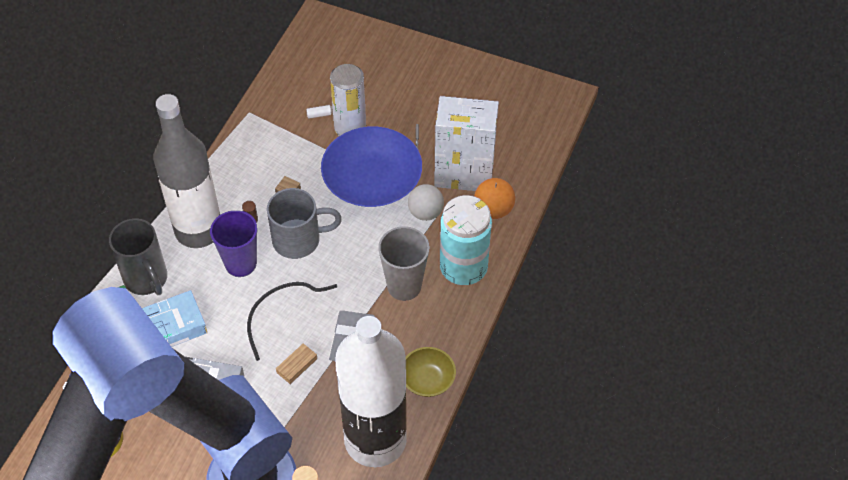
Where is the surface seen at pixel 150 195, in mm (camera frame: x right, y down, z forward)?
(-604, -98, 2774)

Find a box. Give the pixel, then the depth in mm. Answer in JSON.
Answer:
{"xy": [177, 318], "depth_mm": 1843}

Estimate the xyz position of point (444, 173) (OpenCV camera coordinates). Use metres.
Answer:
(0.032, -0.105, 1.987)

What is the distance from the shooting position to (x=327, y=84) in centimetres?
214.2

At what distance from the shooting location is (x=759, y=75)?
2.98 metres

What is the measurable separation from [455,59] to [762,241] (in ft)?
3.02

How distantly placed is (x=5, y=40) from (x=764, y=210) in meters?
1.83

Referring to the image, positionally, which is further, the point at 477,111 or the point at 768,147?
the point at 768,147

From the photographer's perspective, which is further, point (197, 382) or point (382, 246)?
point (382, 246)

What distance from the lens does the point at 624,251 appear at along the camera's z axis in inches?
106.18

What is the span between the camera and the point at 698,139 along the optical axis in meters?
2.87

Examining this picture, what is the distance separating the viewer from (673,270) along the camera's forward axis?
8.761ft

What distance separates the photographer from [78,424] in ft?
4.12

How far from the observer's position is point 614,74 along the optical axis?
298.2cm

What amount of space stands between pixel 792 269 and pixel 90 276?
58.61 inches

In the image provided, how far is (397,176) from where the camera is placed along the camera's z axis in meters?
2.02

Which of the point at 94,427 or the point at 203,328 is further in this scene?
the point at 203,328

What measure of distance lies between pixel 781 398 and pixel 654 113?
75.7cm
